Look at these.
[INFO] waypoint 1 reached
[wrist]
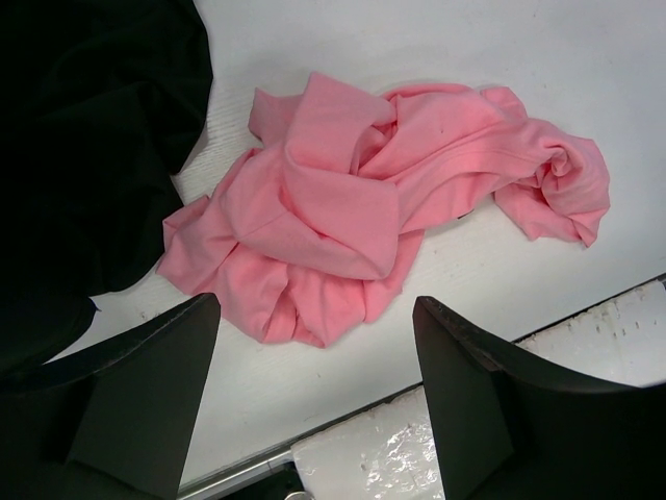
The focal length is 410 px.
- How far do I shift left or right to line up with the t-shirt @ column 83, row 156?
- 16.9 cm to the left or so.
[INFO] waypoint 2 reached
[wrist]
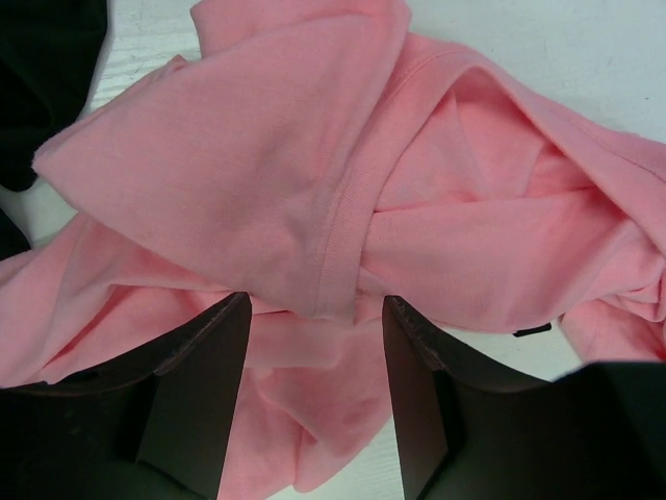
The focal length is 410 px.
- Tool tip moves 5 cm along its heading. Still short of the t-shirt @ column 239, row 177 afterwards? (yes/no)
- No
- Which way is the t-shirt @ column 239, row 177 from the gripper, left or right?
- Left, judging by the image.
